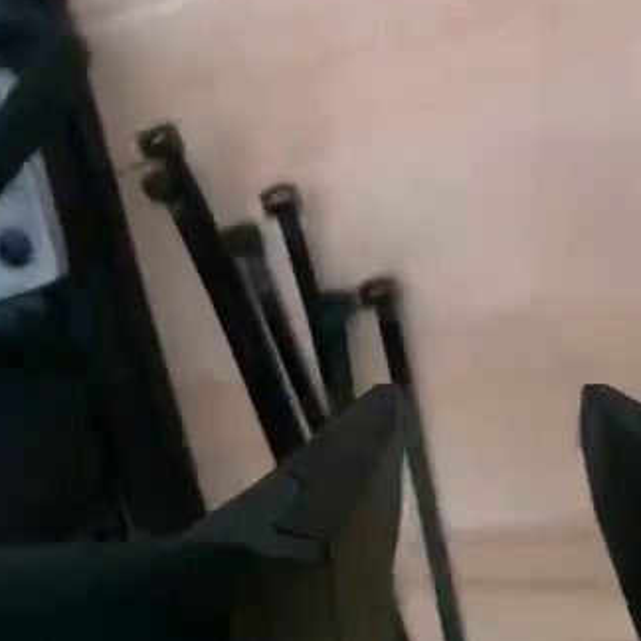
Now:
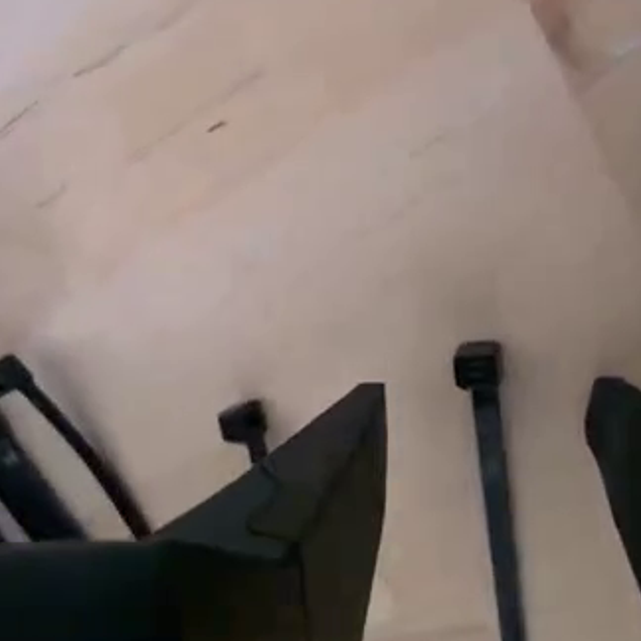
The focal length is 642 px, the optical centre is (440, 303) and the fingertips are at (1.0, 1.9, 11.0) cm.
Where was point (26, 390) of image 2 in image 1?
[286, 224]
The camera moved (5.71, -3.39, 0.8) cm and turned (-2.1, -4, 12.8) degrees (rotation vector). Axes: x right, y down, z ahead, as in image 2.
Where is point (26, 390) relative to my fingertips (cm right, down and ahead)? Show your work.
In image 1: (286, 224)
Lens distortion: small
Without the rotation = (286, 224) rotated by (2.1, 4, -12.8) degrees = (316, 232)
Parallax in x = 316 − 26 = 290 px
Pixels from centre = 316 − 440 = -124 px
Depth = (focal length × move right − pixels from centre × move ahead) / parallax = (642 × 5.71 − (-124) × 0.8) / 290 = (3665.82 − (-99.2)) / 290 = 3765.02 / 290 = 13.0 cm
Right of the camera = (x − centre x) × depth / focal length = (26 − 440) × 13.0 / 642 = -8.4 cm
Down from the camera = (y − centre y) × depth / focal length = (390 − 303) × 13.0 / 642 = 1.8 cm
Offset = (right, down, depth) − fingertips = (-8.4, 1.8, 13.0) − (1.0, 1.9, 11.0) = (-9.4, -0.1, 2.0) cm
Between the fingers? no
